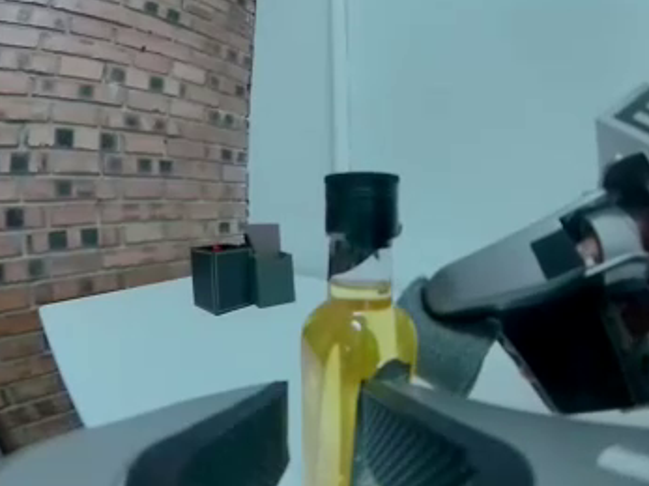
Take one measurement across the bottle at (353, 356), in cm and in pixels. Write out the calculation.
True size ≈ 4.7 cm
Edges: (303, 356), (416, 356)
Size in the image = 416 - 303 = 113 px
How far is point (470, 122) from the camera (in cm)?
52.5
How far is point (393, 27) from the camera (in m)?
0.589
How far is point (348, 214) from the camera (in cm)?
10.9
